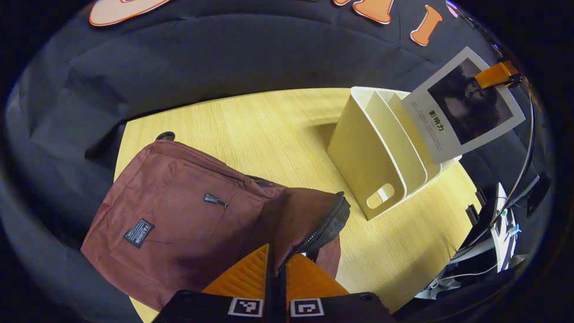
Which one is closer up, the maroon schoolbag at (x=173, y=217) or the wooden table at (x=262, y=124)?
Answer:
the maroon schoolbag
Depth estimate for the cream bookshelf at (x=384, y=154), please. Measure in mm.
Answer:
291 mm
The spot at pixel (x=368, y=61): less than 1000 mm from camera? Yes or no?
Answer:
yes
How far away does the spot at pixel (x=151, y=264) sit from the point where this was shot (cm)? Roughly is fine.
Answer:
17 cm
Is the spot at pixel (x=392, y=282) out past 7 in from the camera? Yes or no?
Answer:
yes
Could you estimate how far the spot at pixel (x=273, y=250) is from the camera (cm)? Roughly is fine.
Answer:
13 cm
